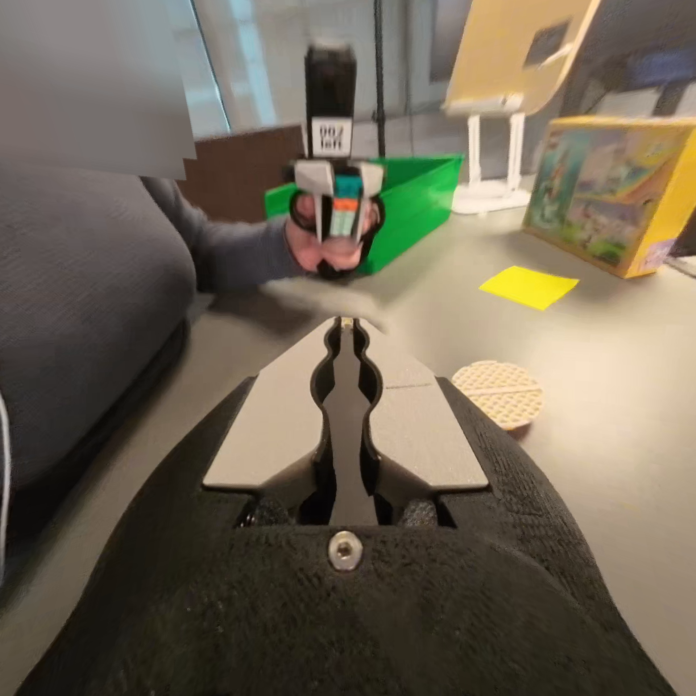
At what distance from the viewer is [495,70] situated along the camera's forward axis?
0.528 meters

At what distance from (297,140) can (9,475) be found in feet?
9.653

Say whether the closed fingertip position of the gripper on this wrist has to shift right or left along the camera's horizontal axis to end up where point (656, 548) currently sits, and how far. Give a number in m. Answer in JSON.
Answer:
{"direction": "right", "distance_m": 0.155}

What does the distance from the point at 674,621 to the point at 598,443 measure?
0.089 metres

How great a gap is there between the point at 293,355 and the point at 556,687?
94 millimetres

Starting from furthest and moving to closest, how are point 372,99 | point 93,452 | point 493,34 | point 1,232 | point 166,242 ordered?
point 372,99 > point 493,34 > point 166,242 > point 93,452 > point 1,232

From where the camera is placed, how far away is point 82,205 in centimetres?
21.4

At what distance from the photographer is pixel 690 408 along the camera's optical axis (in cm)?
20.2

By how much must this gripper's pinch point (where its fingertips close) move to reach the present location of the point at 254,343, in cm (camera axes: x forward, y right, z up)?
(17.2, -10.4, -0.8)

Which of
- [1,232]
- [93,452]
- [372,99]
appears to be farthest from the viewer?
[372,99]

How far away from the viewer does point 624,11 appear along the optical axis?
3.506ft

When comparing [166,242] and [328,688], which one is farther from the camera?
[166,242]

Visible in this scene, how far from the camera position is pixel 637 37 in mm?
1105

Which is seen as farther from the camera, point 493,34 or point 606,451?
point 493,34

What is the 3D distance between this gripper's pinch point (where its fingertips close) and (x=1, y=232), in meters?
0.210

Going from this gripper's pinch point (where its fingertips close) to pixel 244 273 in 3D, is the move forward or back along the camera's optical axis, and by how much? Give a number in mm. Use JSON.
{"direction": "forward", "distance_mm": 250}

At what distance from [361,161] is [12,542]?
1.249 feet

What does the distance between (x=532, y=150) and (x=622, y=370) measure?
280.2 cm

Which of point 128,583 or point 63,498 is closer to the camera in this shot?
point 128,583

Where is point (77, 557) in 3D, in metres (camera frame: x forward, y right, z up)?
(0.176, -0.163, -0.126)

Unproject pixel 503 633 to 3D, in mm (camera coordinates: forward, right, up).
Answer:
(41, 22, -40)

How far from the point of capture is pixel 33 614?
15.7 centimetres

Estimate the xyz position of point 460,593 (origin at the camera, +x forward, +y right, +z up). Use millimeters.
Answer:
(45, 17, -38)

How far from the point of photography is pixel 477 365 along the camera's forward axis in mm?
244

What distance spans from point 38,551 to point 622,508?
13.65 inches

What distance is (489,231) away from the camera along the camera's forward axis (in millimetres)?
491

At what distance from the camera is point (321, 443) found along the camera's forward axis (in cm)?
7.4
